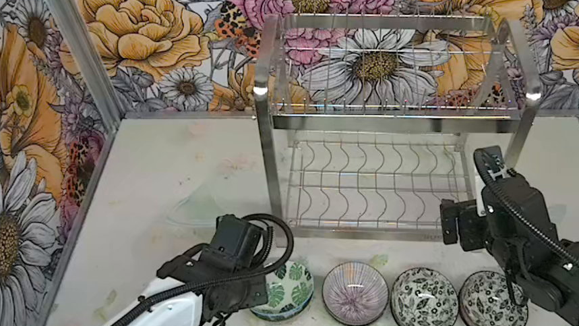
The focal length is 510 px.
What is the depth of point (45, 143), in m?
0.968
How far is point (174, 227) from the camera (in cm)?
102.6
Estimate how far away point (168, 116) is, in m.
1.247
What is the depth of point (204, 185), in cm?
109.4
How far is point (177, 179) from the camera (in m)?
1.100
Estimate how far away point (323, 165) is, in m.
1.090
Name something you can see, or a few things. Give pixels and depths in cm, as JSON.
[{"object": "purple striped bowl", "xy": [354, 293], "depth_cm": 91.3}, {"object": "black white floral bowl", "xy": [424, 302], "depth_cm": 90.1}]
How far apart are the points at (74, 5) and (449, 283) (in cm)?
89.6
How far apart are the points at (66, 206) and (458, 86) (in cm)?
90.0
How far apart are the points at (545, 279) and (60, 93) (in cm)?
95.3
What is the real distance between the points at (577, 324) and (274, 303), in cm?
51.2
